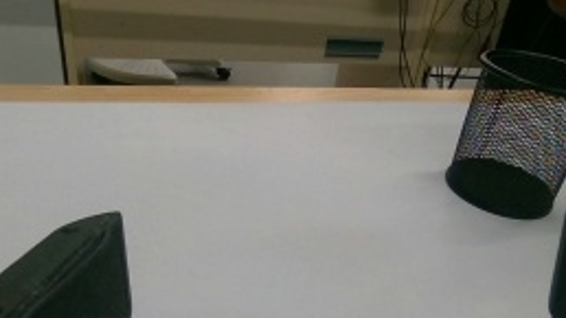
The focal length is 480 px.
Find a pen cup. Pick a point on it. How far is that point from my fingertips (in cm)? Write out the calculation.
Where the fingertips would meet: pixel (331, 231), depth ≈ 11.2 cm
Pen cup: pixel (540, 97), depth ≈ 29.9 cm
Forward = object depth - fingertip depth = 29.9 - 11.2 = 18.7 cm
Right of the fingertips ≈ 15.0 cm
Down from the fingertips ≈ -7.3 cm
Distance = √(forward² + right² + down²) = √(18.7² + 15.0² + (-7.3)²) = 25.1 cm
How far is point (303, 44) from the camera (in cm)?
155.1
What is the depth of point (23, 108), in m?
0.38
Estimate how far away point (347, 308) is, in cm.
24.4
